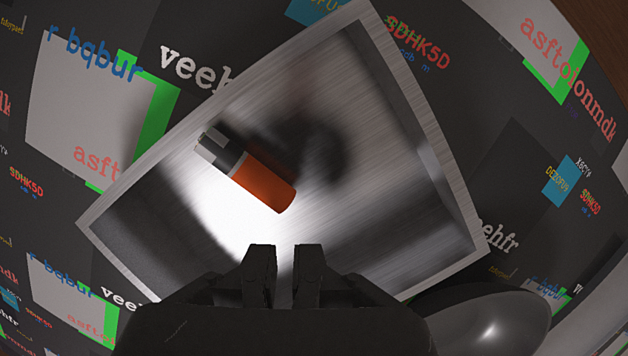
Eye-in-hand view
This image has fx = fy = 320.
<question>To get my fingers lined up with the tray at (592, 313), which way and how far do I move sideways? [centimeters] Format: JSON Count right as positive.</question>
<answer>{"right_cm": 31.9}</answer>
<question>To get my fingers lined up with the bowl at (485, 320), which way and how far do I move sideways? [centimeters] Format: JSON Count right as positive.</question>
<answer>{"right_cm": 14.7}</answer>
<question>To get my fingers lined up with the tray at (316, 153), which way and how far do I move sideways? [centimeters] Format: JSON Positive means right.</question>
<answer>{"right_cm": 1.4}</answer>
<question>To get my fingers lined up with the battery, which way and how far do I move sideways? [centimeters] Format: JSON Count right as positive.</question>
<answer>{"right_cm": -1.8}</answer>
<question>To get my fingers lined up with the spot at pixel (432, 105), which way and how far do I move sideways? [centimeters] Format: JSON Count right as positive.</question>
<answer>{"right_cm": 7.0}</answer>
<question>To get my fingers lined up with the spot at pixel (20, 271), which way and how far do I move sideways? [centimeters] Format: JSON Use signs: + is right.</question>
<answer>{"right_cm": -25.3}</answer>
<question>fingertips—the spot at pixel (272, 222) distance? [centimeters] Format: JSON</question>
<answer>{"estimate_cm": 3.1}</answer>
